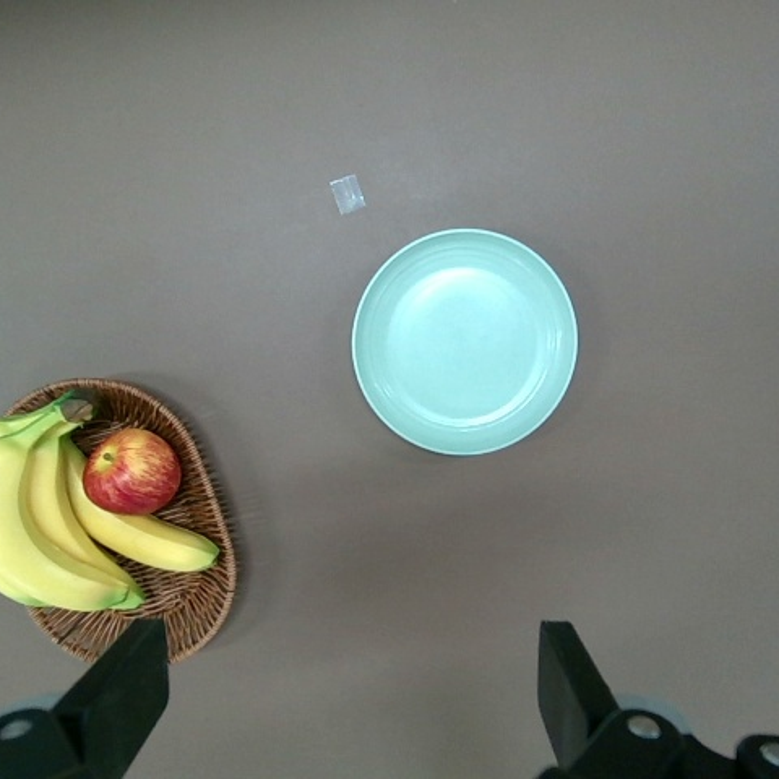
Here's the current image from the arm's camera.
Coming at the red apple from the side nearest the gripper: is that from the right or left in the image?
right

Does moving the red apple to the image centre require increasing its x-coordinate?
yes

